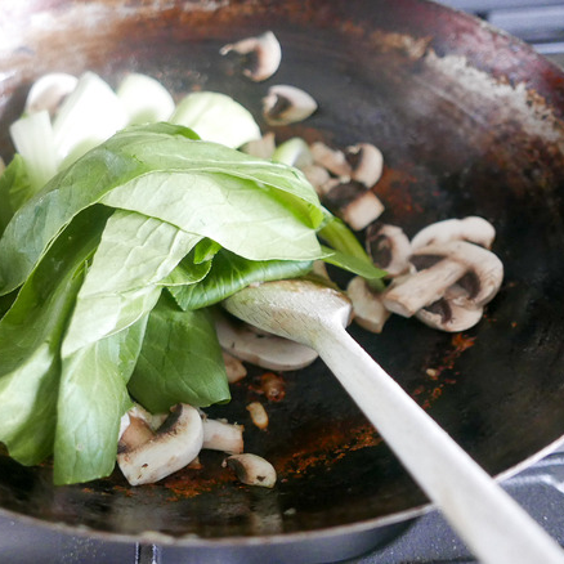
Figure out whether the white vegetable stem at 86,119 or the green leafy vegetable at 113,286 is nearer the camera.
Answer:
green leafy vegetable
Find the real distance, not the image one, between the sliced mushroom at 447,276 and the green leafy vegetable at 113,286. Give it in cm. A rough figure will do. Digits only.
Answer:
12
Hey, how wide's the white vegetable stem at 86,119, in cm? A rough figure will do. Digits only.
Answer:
2
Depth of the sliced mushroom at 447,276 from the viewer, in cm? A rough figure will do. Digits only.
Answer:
27
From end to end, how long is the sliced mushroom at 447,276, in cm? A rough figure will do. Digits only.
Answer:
4
